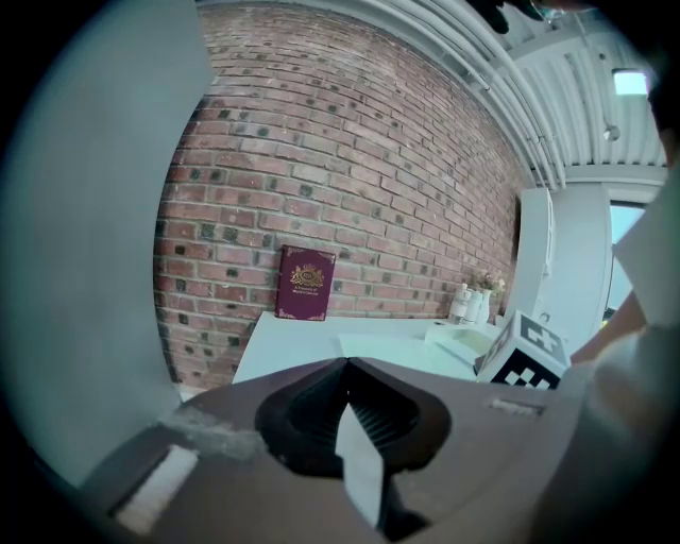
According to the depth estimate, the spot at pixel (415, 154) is 55.6 cm from the camera.
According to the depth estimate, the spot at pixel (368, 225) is 54.8 cm from the camera.
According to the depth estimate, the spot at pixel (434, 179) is 60.7 cm from the camera.
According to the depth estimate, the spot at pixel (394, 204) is 56.6 cm from the camera.
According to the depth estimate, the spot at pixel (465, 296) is 65.8 cm from the camera.
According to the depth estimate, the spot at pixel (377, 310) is 62.6 cm from the camera.
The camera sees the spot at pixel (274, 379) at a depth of 7.3 cm.
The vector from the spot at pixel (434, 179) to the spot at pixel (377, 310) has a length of 64.3 cm.
